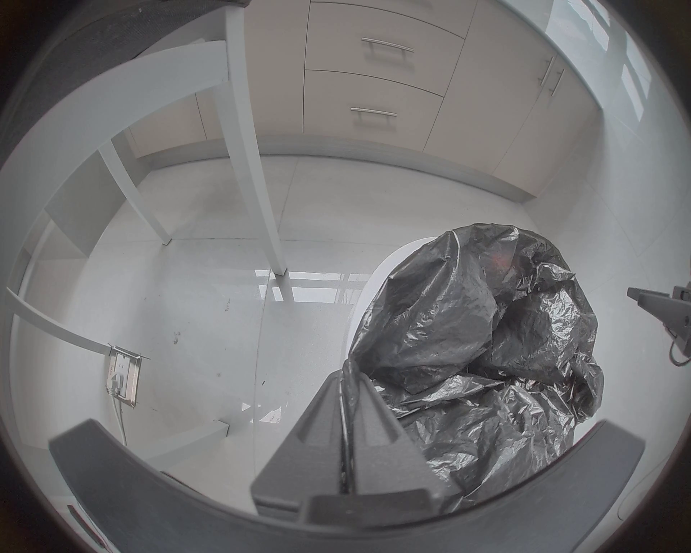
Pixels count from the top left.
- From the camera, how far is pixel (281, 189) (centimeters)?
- About 55.5 centimeters.
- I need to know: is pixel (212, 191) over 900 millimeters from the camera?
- No.
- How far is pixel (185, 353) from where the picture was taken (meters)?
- About 0.287 meters.
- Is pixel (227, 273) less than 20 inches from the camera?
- Yes.
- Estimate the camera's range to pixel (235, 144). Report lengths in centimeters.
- About 15.3 centimeters.
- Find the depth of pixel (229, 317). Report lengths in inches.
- About 13.4 inches.
